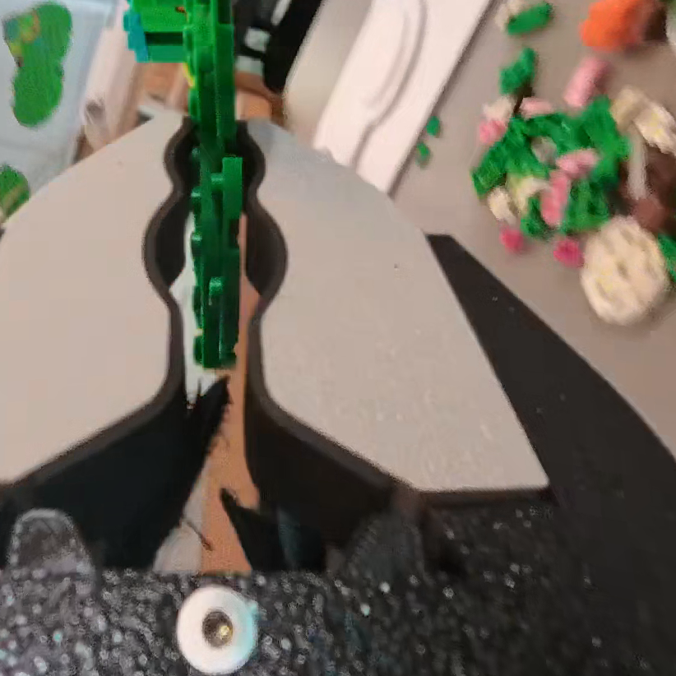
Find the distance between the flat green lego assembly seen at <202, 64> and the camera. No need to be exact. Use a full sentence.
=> The camera is separated from the flat green lego assembly seen at <202, 64> by 10 centimeters.
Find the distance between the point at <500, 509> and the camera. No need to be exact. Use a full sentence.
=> The camera is separated from the point at <500, 509> by 7 centimeters.
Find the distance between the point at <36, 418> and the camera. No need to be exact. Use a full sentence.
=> The camera is separated from the point at <36, 418> by 7 centimeters.
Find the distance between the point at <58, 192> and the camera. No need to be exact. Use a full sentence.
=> The camera is separated from the point at <58, 192> by 9 centimeters.
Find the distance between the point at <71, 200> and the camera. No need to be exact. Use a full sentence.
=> The camera is separated from the point at <71, 200> by 9 centimeters.
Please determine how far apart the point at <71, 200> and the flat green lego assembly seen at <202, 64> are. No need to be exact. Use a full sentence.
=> The segment joining the point at <71, 200> and the flat green lego assembly seen at <202, 64> has a length of 3 centimeters.
